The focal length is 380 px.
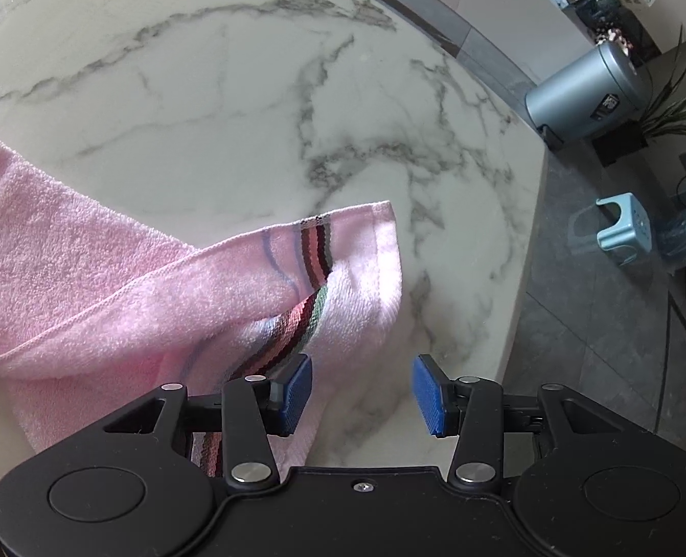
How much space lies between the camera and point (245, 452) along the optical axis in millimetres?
63

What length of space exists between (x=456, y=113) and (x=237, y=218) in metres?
0.23

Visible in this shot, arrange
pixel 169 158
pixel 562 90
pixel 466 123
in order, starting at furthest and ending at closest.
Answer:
1. pixel 562 90
2. pixel 466 123
3. pixel 169 158

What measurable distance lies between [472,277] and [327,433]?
165mm

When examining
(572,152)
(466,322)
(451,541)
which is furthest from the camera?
(572,152)

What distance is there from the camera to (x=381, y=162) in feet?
0.92

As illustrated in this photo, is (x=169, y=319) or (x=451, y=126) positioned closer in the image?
(x=169, y=319)

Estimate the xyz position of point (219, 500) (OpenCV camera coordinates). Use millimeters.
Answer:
(-21, 36, 52)

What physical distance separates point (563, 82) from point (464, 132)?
896 millimetres

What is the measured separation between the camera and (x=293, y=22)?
0.28 meters

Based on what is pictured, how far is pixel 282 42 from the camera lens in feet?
0.87

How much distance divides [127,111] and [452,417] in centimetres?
25.6

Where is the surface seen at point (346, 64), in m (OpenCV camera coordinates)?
(0.001, -0.181, 0.287)

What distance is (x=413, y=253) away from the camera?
0.899 ft

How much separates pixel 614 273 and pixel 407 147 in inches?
46.26

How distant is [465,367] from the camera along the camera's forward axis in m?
0.27

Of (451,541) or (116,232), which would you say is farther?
(116,232)

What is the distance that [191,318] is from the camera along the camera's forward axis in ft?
0.52

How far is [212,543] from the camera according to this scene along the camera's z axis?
0.04 meters

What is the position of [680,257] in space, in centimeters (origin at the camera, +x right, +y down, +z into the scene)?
(152.6, -9.3, 122.3)

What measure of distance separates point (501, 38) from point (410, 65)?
1016 mm

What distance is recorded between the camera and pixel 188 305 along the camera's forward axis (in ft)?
0.52

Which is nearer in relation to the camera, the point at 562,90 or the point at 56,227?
the point at 56,227
